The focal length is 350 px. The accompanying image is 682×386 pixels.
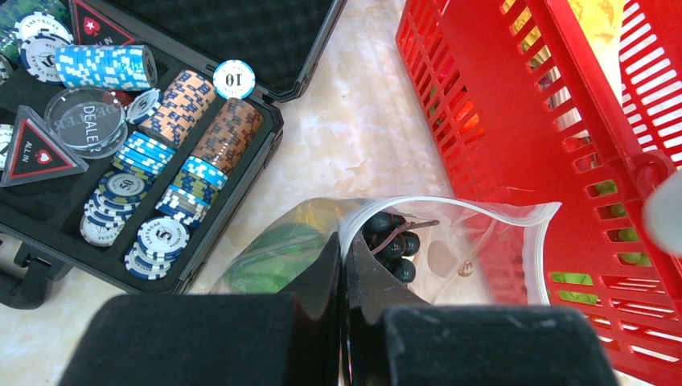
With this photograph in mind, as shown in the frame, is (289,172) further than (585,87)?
Yes

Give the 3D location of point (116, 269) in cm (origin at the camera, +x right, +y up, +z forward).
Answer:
(-18.8, -6.3, 28.1)

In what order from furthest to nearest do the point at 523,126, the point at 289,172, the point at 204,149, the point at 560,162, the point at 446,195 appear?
the point at 446,195, the point at 289,172, the point at 204,149, the point at 523,126, the point at 560,162

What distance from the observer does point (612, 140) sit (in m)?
0.194

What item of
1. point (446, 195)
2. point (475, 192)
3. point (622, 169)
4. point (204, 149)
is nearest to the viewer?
point (622, 169)

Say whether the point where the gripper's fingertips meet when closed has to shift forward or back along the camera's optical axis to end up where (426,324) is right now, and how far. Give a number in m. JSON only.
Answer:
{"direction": "back", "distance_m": 0.117}

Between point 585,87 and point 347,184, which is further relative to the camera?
point 347,184

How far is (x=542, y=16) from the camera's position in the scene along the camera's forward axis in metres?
0.214

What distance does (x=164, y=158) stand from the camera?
30.4 cm

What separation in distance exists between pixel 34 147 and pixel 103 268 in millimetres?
119

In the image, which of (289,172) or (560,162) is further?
(289,172)

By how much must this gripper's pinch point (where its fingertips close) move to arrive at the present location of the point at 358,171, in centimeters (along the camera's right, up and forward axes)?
(1.3, 4.4, 25.5)

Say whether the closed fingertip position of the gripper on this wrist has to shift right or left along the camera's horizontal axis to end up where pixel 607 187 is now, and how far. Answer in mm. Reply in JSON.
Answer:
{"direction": "right", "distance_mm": 159}

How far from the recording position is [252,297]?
34 millimetres

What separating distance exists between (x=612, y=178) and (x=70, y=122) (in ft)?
1.318

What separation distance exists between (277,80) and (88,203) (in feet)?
0.658

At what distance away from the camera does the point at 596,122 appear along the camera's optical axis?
0.655 ft

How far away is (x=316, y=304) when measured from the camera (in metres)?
0.075

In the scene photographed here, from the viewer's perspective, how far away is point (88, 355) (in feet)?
0.099

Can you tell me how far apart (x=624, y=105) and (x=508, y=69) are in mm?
301

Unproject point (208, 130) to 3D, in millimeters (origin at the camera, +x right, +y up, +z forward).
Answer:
(-125, 57, 315)

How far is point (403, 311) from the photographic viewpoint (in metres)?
0.034

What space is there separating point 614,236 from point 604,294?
1.76 inches

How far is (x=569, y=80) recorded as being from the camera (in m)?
0.206

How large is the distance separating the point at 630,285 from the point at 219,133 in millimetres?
329

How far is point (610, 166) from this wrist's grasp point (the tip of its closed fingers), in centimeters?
16.3

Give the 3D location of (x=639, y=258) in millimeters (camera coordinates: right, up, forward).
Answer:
(176, -39, 206)
